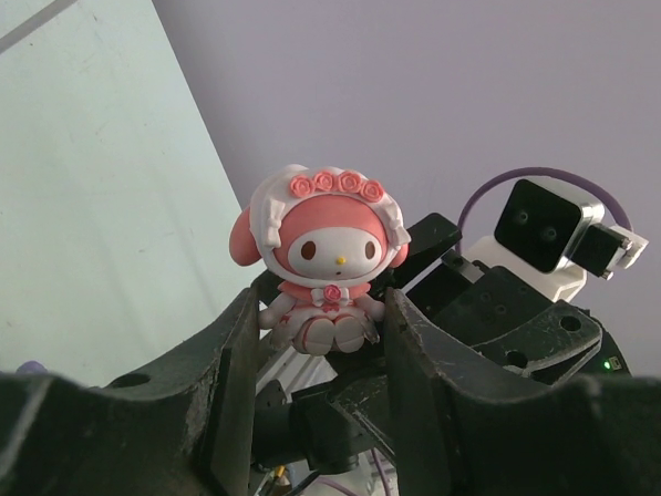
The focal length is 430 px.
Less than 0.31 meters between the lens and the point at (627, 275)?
nope
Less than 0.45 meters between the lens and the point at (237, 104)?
nope
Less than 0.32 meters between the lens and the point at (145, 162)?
nope
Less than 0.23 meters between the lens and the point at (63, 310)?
nope
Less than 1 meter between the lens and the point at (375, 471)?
yep
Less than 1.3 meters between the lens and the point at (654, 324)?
yep
